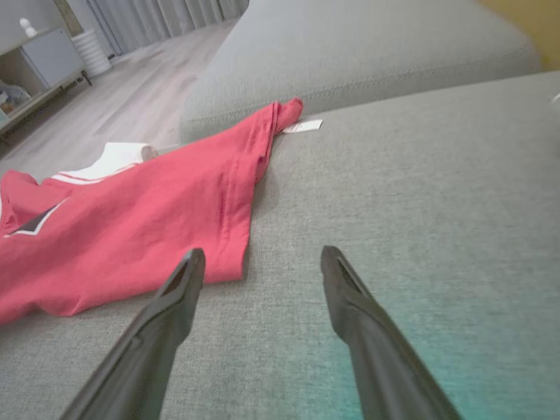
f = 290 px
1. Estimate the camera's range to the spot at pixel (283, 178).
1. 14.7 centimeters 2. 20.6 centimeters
2
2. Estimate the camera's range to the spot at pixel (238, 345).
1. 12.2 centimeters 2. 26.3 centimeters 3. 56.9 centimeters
1
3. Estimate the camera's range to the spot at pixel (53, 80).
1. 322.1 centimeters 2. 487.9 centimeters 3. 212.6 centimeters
3
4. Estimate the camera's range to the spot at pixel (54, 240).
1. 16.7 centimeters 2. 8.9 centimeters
1
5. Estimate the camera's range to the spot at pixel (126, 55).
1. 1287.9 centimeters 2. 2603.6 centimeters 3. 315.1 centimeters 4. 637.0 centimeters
3
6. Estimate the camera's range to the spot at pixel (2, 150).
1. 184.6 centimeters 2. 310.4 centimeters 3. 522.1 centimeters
1
